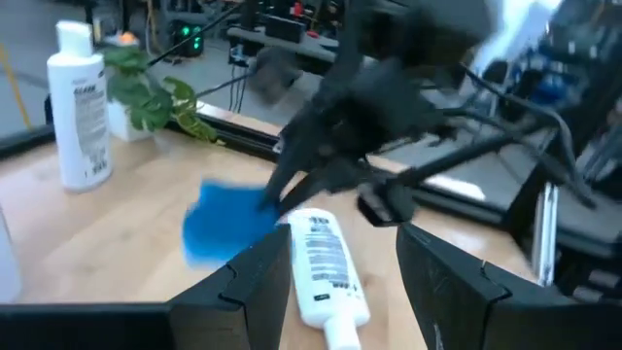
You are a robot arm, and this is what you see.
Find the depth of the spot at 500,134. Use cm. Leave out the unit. 49.2
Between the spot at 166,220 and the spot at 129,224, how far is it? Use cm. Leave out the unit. 3.8
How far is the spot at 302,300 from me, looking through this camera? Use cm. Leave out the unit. 29.2
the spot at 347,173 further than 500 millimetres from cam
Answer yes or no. No.
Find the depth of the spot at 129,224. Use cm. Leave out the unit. 34.6
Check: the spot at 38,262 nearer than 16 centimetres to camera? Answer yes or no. No.
